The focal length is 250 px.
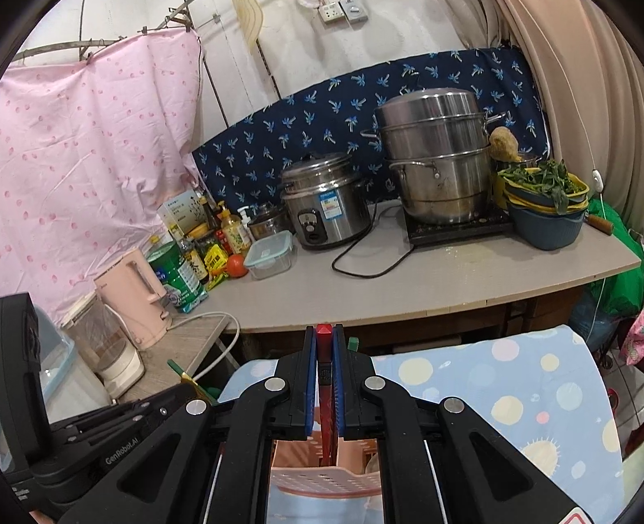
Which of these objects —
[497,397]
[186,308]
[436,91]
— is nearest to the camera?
[497,397]

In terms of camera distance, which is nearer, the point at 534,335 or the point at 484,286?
the point at 534,335

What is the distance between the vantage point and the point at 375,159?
2.893 feet

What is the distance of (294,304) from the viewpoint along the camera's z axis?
57.6 centimetres

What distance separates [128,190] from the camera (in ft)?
2.34

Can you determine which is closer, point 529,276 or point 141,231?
point 529,276

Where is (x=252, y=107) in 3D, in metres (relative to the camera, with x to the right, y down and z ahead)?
(-0.307, -0.683, 0.944)

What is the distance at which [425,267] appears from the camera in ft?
1.75

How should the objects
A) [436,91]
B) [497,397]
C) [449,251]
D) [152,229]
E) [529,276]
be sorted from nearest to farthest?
[497,397] → [529,276] → [436,91] → [449,251] → [152,229]

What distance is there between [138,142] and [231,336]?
0.81 meters

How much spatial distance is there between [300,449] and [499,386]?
279mm

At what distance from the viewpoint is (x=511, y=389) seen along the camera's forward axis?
24.7 centimetres

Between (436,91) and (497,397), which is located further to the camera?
(436,91)

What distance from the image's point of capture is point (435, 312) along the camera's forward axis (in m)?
0.42

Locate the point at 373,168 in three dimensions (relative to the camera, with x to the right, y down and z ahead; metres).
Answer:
(0.194, -0.353, 0.907)

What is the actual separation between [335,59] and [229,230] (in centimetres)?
81.2

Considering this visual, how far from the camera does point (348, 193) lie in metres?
0.70

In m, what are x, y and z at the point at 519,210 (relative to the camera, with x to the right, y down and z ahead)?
(0.438, -0.119, 0.433)

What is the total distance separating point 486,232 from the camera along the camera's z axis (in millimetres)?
524

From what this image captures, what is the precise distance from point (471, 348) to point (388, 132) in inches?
19.21

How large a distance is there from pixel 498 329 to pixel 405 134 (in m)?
0.57

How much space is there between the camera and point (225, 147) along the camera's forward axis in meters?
0.96

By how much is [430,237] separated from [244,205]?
86.1 centimetres
